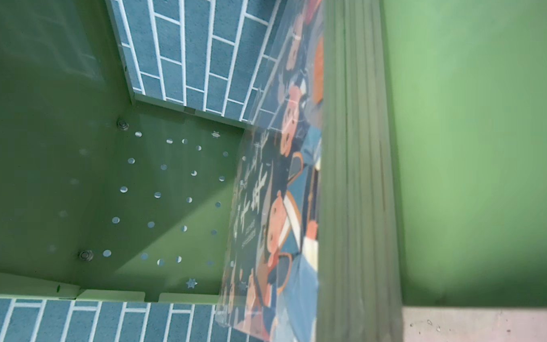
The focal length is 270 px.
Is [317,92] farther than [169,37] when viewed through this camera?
No

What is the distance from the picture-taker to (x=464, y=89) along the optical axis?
0.056 meters

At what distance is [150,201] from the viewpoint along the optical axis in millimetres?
305

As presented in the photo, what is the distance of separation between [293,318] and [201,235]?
0.245m

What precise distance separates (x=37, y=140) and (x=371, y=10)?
0.323m

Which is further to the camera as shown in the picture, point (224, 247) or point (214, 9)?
point (214, 9)

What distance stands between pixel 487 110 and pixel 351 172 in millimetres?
34

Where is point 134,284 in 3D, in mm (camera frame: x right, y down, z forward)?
(-127, 101, 270)

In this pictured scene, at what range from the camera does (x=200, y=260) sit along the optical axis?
29.3cm

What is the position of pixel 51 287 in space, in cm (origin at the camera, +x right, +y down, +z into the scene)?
(-14.7, 7.5, 20.3)

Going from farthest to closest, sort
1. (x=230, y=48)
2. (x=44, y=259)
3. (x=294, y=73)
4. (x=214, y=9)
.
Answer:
1. (x=230, y=48)
2. (x=214, y=9)
3. (x=44, y=259)
4. (x=294, y=73)

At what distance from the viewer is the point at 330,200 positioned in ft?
0.231

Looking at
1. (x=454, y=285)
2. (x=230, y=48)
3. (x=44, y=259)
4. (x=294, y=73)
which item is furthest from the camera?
(x=230, y=48)

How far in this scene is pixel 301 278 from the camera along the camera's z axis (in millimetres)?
72

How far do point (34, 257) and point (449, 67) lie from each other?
330 millimetres

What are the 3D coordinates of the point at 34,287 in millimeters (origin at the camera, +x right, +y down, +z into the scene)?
(-143, 68, 185)

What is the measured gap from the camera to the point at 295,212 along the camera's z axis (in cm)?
8.7

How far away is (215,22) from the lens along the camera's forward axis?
463 mm

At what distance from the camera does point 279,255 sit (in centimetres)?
9.5

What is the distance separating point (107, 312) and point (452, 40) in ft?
2.203

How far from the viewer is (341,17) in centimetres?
9.7

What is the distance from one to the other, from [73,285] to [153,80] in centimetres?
46.5
